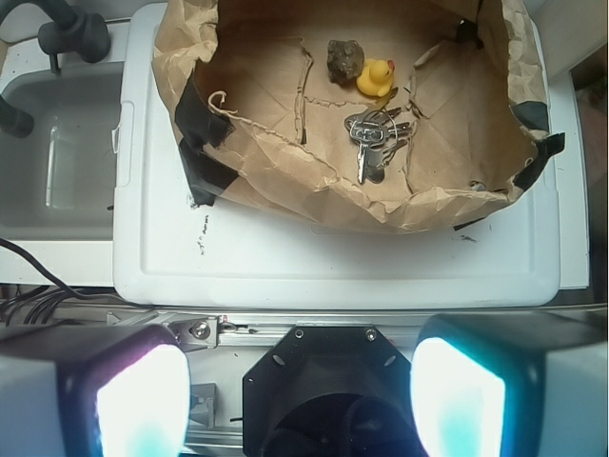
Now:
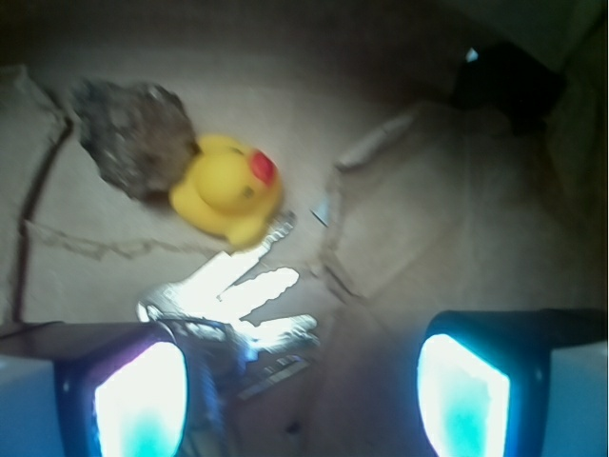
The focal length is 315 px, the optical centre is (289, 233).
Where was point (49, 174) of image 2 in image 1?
[306, 78]
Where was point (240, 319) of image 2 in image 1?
[381, 124]
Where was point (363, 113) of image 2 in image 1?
[421, 49]
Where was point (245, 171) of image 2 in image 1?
[387, 65]
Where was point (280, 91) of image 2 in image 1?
[388, 43]
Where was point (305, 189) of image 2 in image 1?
[401, 79]
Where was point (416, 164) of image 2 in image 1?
[443, 66]
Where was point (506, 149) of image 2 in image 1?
[477, 56]
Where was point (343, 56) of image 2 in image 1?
[412, 28]
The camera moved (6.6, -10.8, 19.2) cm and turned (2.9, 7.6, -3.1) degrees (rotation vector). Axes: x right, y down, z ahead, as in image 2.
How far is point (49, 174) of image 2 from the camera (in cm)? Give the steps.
Same point in image 1: (306, 78)
Lens distortion: too large to triangulate
Depth ≈ 10.1 cm
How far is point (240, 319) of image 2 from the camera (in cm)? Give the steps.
Same point in image 1: (381, 124)
Lens distortion: small
With the camera's turn undone = (381, 124) rotated by (-2.9, -7.6, 3.1) degrees = (341, 148)
Shift in y = 148 - 319 = -171 px
Pixels from centre = 148 - 233 = -85 px
Depth = (focal length * move down - pixels from centre * move ahead) / shift = (315 * (-10.8) - (-85) * 19.2) / (-171) = (-3402 - (-1632)) / (-171) = -1770 / (-171) = 10.4 cm
